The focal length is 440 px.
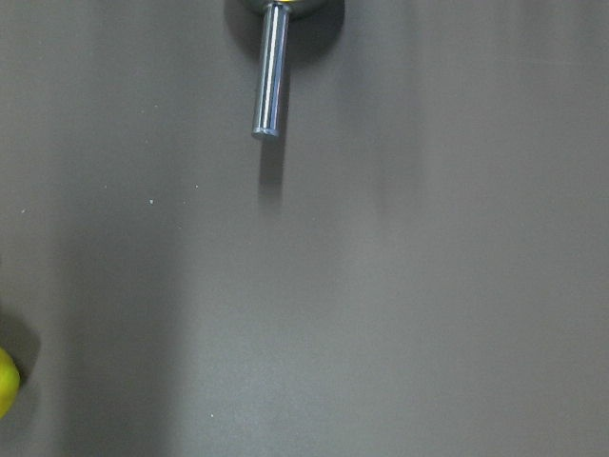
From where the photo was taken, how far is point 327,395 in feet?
1.154

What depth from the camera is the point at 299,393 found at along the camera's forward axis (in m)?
0.350

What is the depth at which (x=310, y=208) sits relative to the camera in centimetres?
35.3

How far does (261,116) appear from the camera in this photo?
0.299 m

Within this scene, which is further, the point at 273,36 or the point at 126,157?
the point at 126,157

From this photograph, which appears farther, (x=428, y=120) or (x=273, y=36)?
(x=428, y=120)

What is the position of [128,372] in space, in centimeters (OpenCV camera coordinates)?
(-13.8, 11.3, 34.3)

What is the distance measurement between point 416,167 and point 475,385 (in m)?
0.184

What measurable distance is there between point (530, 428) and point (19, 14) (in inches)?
20.70

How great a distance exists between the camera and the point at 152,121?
1.133 ft

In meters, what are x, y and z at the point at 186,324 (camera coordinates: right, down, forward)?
(-0.093, 0.076, 0.346)

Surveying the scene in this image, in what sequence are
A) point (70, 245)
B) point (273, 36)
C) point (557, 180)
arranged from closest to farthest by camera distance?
point (273, 36) → point (70, 245) → point (557, 180)

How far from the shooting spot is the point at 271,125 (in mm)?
298

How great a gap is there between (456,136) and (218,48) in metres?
0.205

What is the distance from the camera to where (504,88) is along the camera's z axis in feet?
1.192

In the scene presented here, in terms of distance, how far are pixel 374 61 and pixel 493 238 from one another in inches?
6.86

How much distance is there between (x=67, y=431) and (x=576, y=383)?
1.350 feet

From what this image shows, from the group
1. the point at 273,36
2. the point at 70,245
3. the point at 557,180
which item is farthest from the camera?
the point at 557,180

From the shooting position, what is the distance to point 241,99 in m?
0.350

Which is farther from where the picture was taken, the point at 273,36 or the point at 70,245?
the point at 70,245

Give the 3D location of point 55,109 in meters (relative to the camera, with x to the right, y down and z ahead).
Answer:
(-0.194, -0.092, 0.341)

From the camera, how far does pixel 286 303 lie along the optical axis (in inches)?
13.81

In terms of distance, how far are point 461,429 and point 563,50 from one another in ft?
1.067
